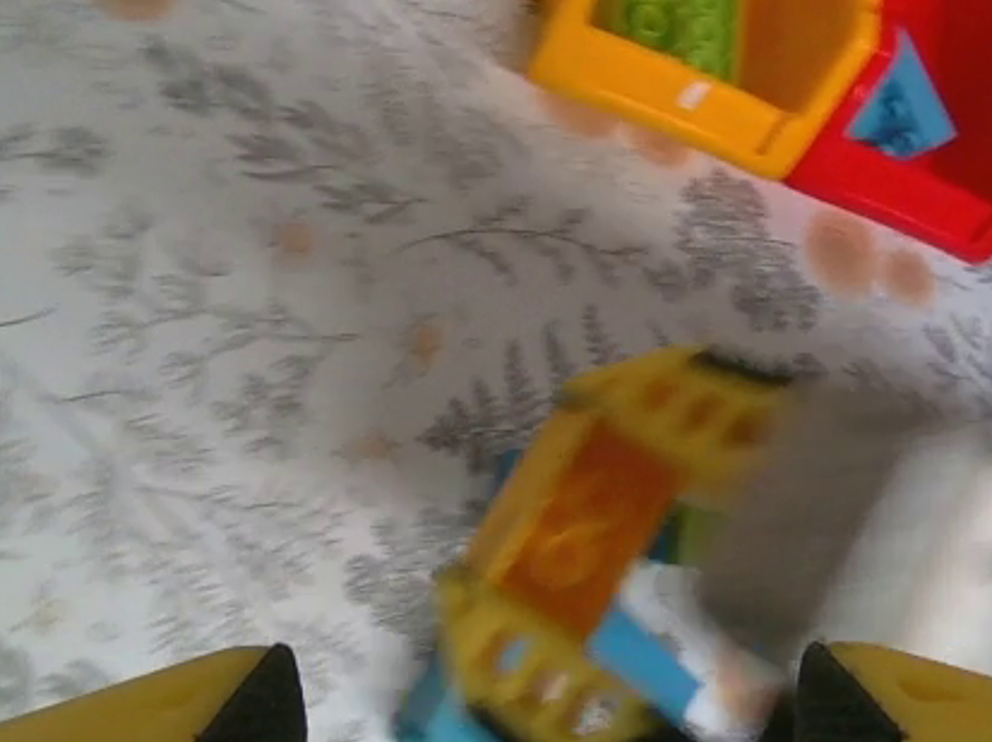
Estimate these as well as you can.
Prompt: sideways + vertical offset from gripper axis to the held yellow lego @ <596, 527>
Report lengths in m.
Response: 0.013 m to the right; 0.061 m down.

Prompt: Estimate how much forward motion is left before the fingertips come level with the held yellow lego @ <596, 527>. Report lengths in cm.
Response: About 10.7 cm.

